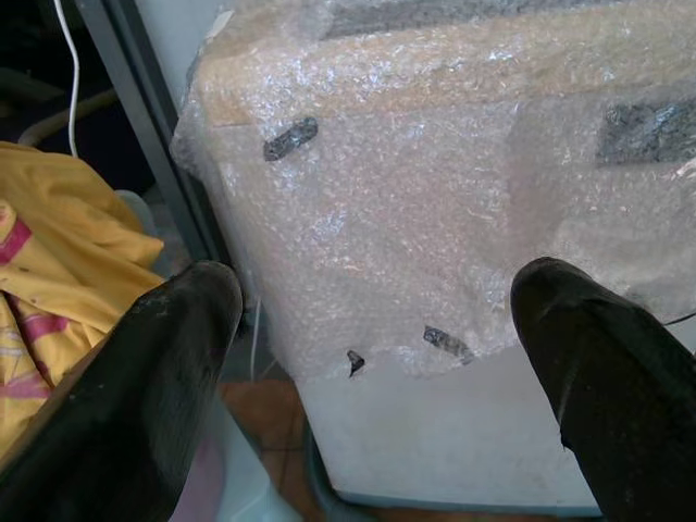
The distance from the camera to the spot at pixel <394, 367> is four hundred forty-eight millimetres.
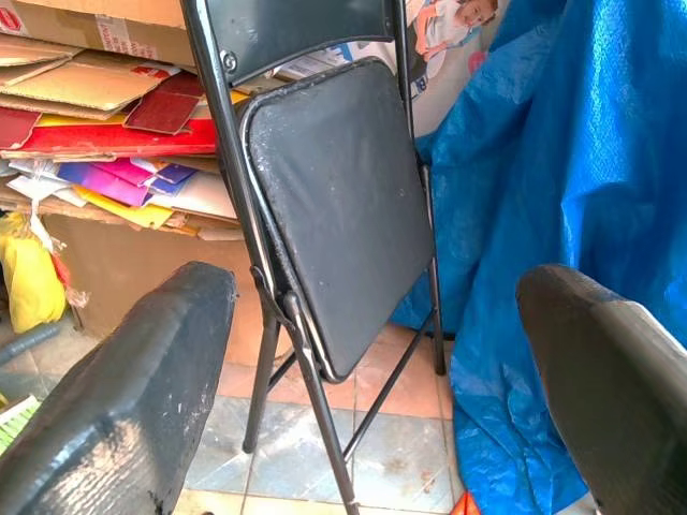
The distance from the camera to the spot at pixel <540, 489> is seven hundred sixty-eight millimetres.
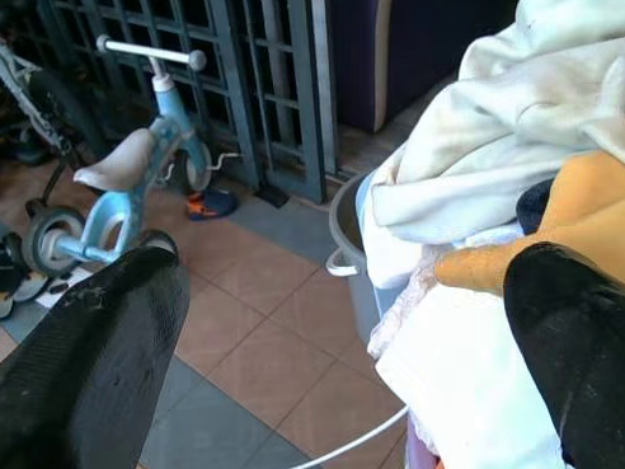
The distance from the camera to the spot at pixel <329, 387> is nine hundred fifty-two millimetres.
